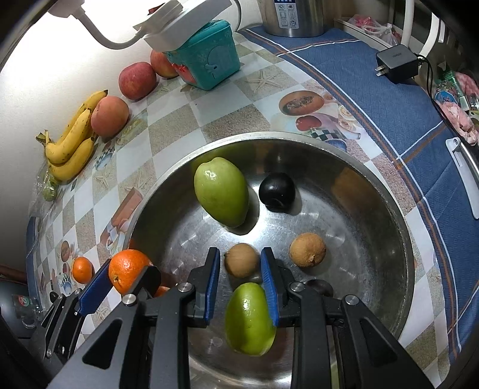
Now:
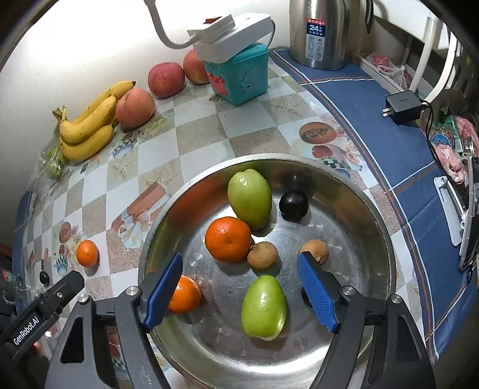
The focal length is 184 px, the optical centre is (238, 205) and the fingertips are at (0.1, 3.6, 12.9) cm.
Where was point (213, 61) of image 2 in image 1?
[169, 49]
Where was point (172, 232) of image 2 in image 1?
[149, 239]
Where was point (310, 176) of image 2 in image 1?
[295, 154]
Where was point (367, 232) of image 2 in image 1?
[373, 214]
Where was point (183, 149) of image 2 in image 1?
[156, 148]
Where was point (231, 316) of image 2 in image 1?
[219, 327]
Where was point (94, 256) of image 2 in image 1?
[89, 272]
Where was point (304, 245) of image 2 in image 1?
[294, 241]
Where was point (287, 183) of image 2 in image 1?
[268, 167]
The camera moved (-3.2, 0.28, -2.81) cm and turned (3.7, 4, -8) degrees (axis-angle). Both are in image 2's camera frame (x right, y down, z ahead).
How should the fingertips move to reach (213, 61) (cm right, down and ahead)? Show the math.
In image 1: (169, 49)
Lens distortion: too large to triangulate
Estimated depth ≈ 16.9 cm
Right of the camera ≈ -3.0 cm
Down from the camera ≈ -17.4 cm
From the fingertips = (right, down, depth) - fingertips = (-3.0, -17.4, 16.9) - (0.1, 3.6, 12.9) = (-3.1, -21.0, 4.0) cm
If I closed now, would that point be between the fingertips? no
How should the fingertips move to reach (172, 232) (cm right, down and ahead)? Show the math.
In image 1: (149, 239)
Lens distortion: too large to triangulate
Estimated depth ≈ 16.9 cm
Right of the camera ≈ -6.4 cm
Down from the camera ≈ 2.5 cm
From the fingertips = (right, down, depth) - fingertips = (-6.4, 2.5, 16.9) - (0.1, 3.6, 12.9) = (-6.5, -1.1, 4.0) cm
If I closed now, would that point be between the fingertips? no
